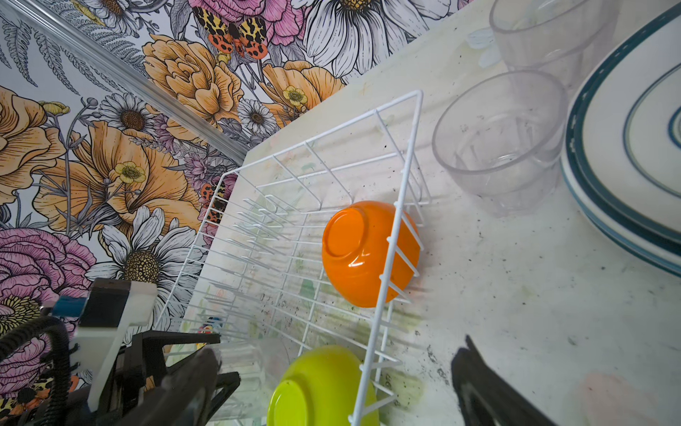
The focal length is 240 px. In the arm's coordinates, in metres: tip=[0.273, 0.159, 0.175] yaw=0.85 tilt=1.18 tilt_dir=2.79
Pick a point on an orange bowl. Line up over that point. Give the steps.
Orange bowl: pixel (358, 229)
Spot straight below the gripper: (462, 375)
Offset right in the picture ≈ -0.040 m
Offset up in the picture ≈ 0.115 m
Picture right, in the arm's axes = (cos(yaw), sin(yaw)) = (cos(0.85), sin(0.85)) = (0.660, 0.751)
Picture up, in the arm's axes = (-sin(yaw), cos(yaw)) = (-0.751, 0.660)
Move = offset right × picture right + offset up × picture up = -0.040 × (0.660, 0.751) + 0.115 × (-0.751, 0.660) = (-0.113, 0.046) m
Goal = tip + move = (0.273, 0.159) + (-0.113, 0.046) = (0.160, 0.205) m
Distance to move = √((-0.113)² + 0.046²) = 0.122 m
Lined up before moving (within 0.02 m)? 0.122 ≥ 0.02, so no
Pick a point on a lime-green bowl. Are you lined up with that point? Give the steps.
Lime-green bowl: pixel (315, 392)
Spot straight below the gripper: (462, 375)
Offset right in the picture ≈ -0.098 m
Offset up in the picture ≈ -0.010 m
Picture right, in the arm's axes = (cos(yaw), sin(yaw)) = (cos(0.85), sin(0.85)) = (0.660, 0.751)
Picture up, in the arm's axes = (-sin(yaw), cos(yaw)) = (-0.751, 0.660)
Move = offset right × picture right + offset up × picture up = -0.098 × (0.660, 0.751) + (-0.010) × (-0.751, 0.660) = (-0.057, -0.080) m
Goal = tip + move = (0.273, 0.159) + (-0.057, -0.080) = (0.216, 0.079) m
Distance to move = √((-0.057)² + (-0.080)²) = 0.098 m
Lined up (within 0.02 m)? 0.098 ≥ 0.02, so no
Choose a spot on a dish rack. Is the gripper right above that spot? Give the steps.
Dish rack: pixel (263, 291)
Spot straight below the gripper: (462, 375)
Offset right in the picture ≈ -0.313 m
Offset up in the picture ≈ 0.138 m
Picture right, in the arm's axes = (cos(yaw), sin(yaw)) = (cos(0.85), sin(0.85)) = (0.660, 0.751)
Picture up, in the arm's axes = (-sin(yaw), cos(yaw)) = (-0.751, 0.660)
Move = offset right × picture right + offset up × picture up = -0.313 × (0.660, 0.751) + 0.138 × (-0.751, 0.660) = (-0.310, -0.144) m
Goal = tip + move = (0.273, 0.159) + (-0.310, -0.144) = (-0.037, 0.015) m
Distance to move = √((-0.310)² + (-0.144)²) = 0.342 m
Lined up (within 0.02 m)? 0.342 ≥ 0.02, so no
